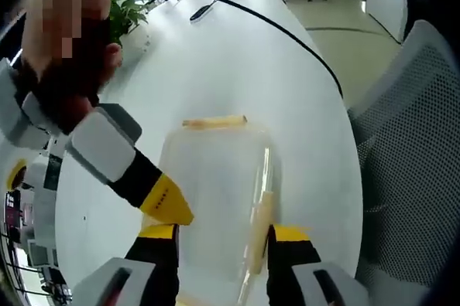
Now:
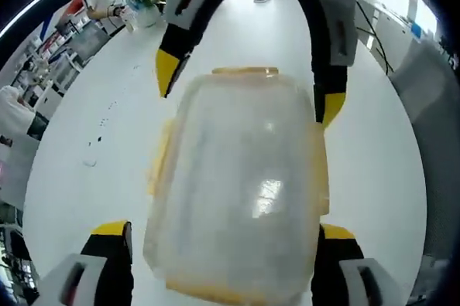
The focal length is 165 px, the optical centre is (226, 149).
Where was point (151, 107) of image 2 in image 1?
[103, 196]
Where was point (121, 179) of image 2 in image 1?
[101, 244]
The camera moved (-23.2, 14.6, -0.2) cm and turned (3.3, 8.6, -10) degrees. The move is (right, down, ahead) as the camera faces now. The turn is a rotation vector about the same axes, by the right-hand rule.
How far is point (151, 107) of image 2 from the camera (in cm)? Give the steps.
Match in image 1: (103, 196)
Lens distortion: too large to triangulate
Estimated depth ≈ 25.5 cm
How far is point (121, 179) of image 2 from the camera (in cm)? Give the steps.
Match in image 1: (101, 244)
Lens distortion: too large to triangulate
Estimated depth ≈ 20.3 cm
